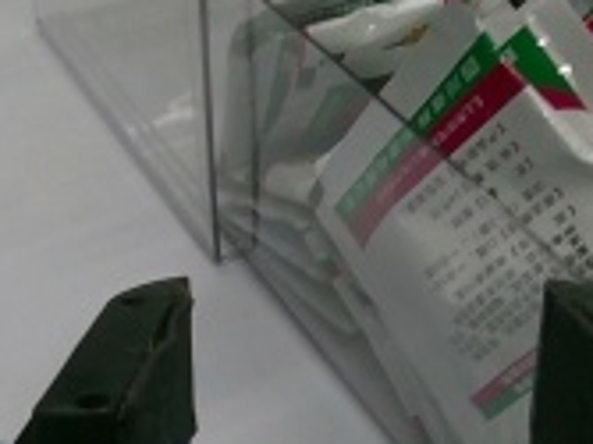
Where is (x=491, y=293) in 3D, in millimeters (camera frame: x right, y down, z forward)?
(39, 15, 156)

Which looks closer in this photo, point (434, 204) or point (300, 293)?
point (434, 204)

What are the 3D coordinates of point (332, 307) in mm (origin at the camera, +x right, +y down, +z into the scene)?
(10, 25, 227)

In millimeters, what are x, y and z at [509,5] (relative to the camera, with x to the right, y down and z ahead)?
(48, -49, 181)

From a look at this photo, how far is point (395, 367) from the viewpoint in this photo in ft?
0.674

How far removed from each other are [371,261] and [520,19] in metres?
0.064

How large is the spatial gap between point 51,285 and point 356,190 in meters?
0.123

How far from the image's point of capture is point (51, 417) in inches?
2.76

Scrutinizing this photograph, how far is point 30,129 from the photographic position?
317 millimetres

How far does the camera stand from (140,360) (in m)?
0.081

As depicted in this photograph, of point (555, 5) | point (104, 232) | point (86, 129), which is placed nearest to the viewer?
point (555, 5)

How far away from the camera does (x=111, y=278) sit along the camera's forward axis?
258 mm

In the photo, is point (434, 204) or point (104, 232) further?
point (104, 232)

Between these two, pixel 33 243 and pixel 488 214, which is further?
pixel 33 243

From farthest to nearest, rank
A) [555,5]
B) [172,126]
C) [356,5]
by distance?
[172,126] > [356,5] > [555,5]

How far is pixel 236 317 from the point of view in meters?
0.248

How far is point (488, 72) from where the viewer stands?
0.514 ft

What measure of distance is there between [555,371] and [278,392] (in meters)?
0.143

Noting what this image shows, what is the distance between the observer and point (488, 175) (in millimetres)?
163

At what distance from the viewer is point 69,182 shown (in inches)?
11.56

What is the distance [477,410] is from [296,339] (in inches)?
3.22

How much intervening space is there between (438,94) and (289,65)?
1.55 inches

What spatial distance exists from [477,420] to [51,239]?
0.541ft
